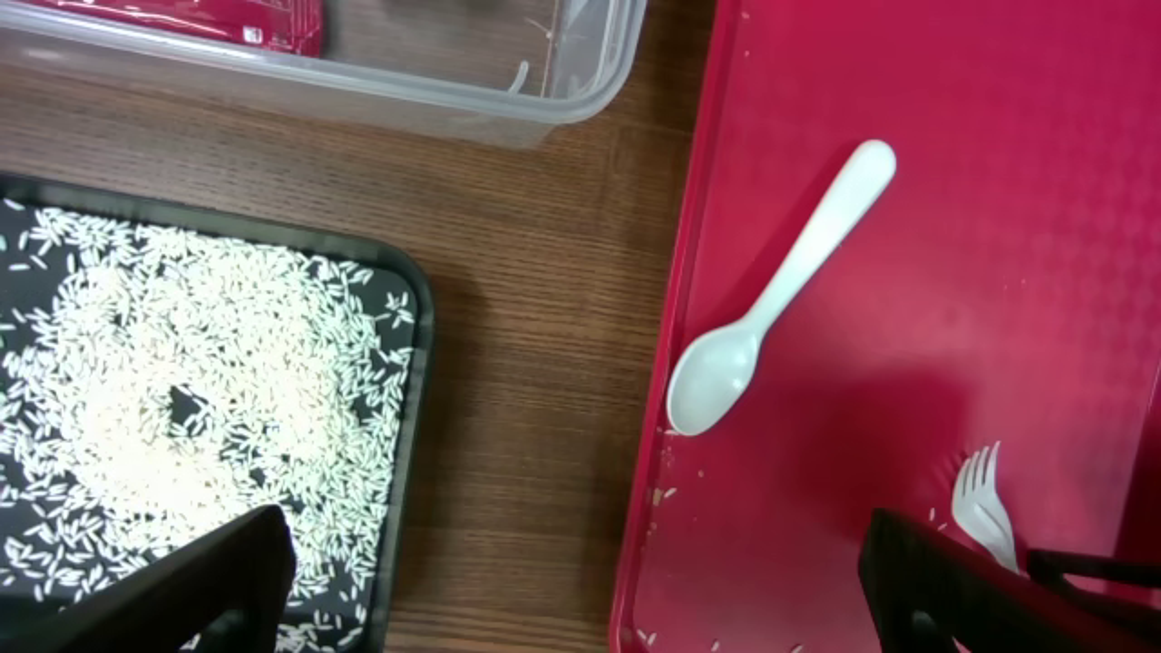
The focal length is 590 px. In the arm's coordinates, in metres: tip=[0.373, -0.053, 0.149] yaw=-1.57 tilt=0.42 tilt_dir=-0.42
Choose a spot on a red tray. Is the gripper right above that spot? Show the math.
Red tray: at (965, 336)
Where the gripper would land: (513, 380)
Error right in the image ≈ 0.223 m
Error up in the image ≈ 0.017 m
Image right, in the arm's axes = (cos(yaw), sin(yaw)) = (cos(-1.57), sin(-1.57)) = (0.001, -1.000)
Image up, in the arm's axes = (-sin(yaw), cos(yaw)) = (1.000, 0.001)
Move = error right × image right + error up × image up = 0.223 × (0.001, -1.000) + 0.017 × (1.000, 0.001) = (0.017, -0.223) m
New position = tip + move = (0.373, -0.053) + (0.017, -0.223) = (0.390, -0.276) m
Length of the move = √(0.017² + (-0.223)²) = 0.224 m
Lined up (within 0.02 m)? 0.224 ≥ 0.02, so no
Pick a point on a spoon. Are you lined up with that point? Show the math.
Spoon: at (712, 378)
Where the gripper would land: (513, 380)
Error right in the image ≈ 0.087 m
Error up in the image ≈ 0.001 m
Image right, in the arm's axes = (cos(yaw), sin(yaw)) = (cos(-1.57), sin(-1.57)) = (0.001, -1.000)
Image up, in the arm's axes = (-sin(yaw), cos(yaw)) = (1.000, 0.001)
Move = error right × image right + error up × image up = 0.087 × (0.001, -1.000) + 0.001 × (1.000, 0.001) = (0.001, -0.087) m
New position = tip + move = (0.373, -0.053) + (0.001, -0.087) = (0.374, -0.140) m
Length of the move = √(0.001² + (-0.087)²) = 0.087 m
Lined up (within 0.02 m)? 0.087 ≥ 0.02, so no
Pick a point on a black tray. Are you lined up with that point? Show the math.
Black tray: at (29, 191)
Where the gripper would land: (513, 380)
Error right in the image ≈ -0.174 m
Error up in the image ≈ 0.074 m
Image right, in the arm's axes = (cos(yaw), sin(yaw)) = (cos(-1.57), sin(-1.57)) = (0.001, -1.000)
Image up, in the arm's axes = (-sin(yaw), cos(yaw)) = (1.000, 0.001)
Move = error right × image right + error up × image up = -0.174 × (0.001, -1.000) + 0.074 × (1.000, 0.001) = (0.074, 0.174) m
New position = tip + move = (0.373, -0.053) + (0.074, 0.174) = (0.447, 0.121) m
Length of the move = √(0.074² + 0.174²) = 0.189 m
Lined up (within 0.02 m)? 0.189 ≥ 0.02, so no
